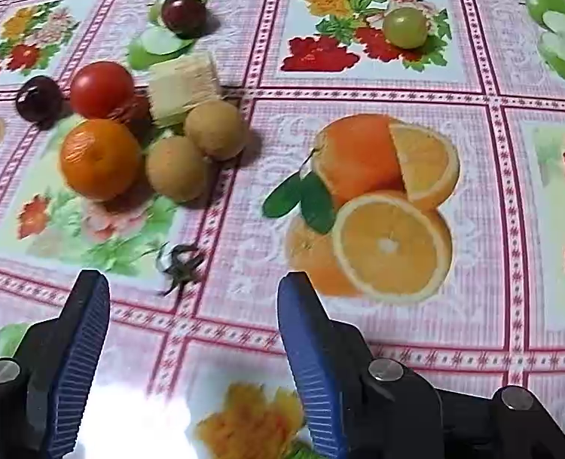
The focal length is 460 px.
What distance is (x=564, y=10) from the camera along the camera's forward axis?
0.23 m

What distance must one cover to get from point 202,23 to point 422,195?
0.17 m

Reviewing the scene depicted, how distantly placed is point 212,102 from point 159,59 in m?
0.08

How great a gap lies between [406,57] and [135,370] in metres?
0.19

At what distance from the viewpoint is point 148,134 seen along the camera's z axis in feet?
0.71

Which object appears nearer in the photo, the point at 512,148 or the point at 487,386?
the point at 487,386

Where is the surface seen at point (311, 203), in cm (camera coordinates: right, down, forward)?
(1.2, -1.0, 18.7)

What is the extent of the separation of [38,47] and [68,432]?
0.29 m

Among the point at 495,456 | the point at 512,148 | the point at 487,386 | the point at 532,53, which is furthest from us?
the point at 532,53

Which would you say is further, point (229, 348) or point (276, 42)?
point (276, 42)

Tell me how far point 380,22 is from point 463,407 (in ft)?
0.72

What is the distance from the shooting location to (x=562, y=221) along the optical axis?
16.6 centimetres

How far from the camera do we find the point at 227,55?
0.789 ft

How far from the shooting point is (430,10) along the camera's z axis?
0.784 ft

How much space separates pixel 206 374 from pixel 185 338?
0.64 inches

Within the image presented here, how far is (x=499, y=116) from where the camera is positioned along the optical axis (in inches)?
7.72

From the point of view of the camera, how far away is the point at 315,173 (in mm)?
195

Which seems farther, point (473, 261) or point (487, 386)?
point (473, 261)

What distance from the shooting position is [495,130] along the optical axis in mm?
193

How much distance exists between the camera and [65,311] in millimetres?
91

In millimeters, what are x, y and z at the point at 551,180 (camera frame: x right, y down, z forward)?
(118, -16, 176)

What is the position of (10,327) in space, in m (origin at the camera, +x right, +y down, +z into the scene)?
(-0.113, 0.046, 0.171)

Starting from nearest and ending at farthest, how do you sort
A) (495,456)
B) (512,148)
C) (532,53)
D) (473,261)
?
1. (495,456)
2. (473,261)
3. (512,148)
4. (532,53)
